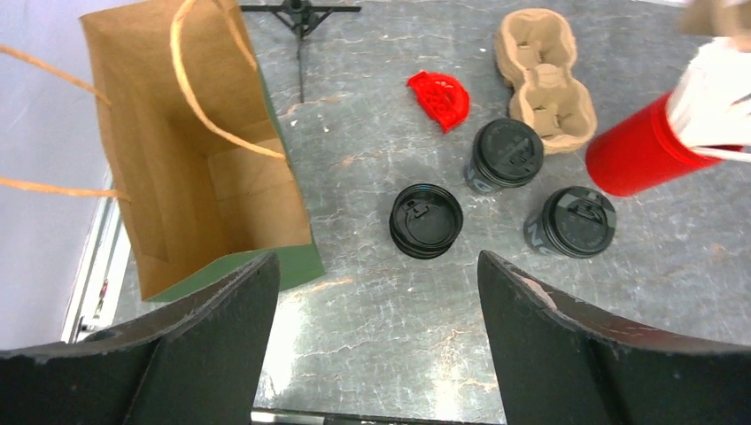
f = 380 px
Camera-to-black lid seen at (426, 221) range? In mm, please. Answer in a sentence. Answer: From the lens, the black lid seen at (426, 221) is about 501 mm away.
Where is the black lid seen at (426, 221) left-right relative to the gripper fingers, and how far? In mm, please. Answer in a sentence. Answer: Centering the tool tip on the black lid seen at (426, 221) calls for a sideways translation of 62 mm right.
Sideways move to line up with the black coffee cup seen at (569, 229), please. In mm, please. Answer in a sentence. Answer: Relative to the jaws, the side-to-side position of the black coffee cup seen at (569, 229) is 226 mm right.
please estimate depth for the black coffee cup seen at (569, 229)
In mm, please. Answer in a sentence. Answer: The black coffee cup seen at (569, 229) appears at a camera distance of 452 mm.
